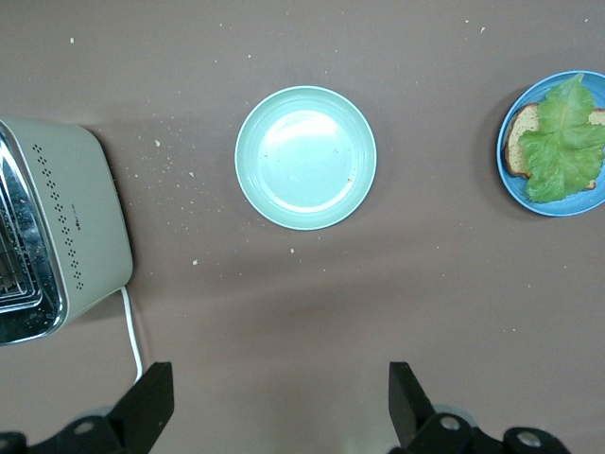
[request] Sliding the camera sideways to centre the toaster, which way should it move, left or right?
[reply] Left
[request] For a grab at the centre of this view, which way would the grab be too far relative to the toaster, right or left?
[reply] Right
